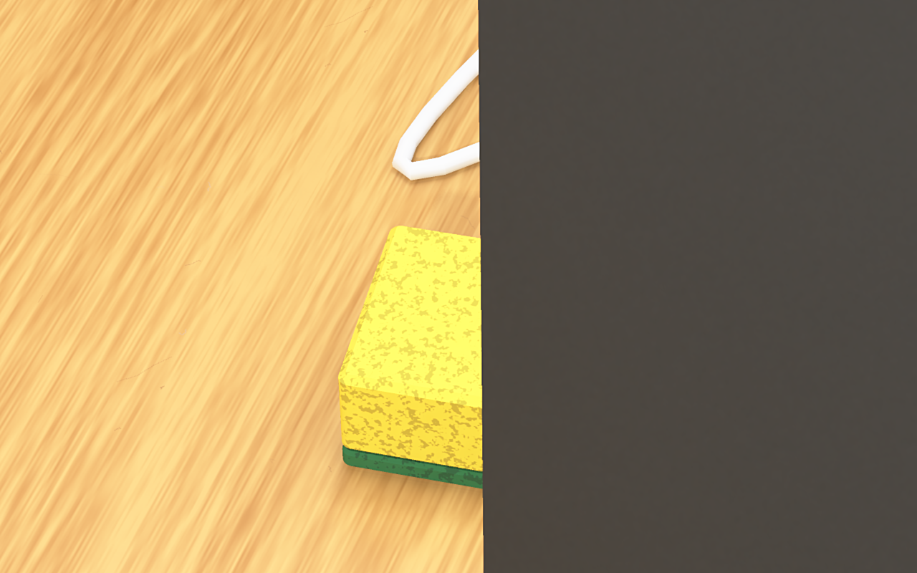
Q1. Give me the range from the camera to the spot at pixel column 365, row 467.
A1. I'd estimate 0.869m.

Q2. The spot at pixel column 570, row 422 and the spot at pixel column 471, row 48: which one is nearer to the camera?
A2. Closer: the spot at pixel column 570, row 422

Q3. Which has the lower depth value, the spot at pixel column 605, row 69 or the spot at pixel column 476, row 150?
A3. The spot at pixel column 605, row 69 is closest.

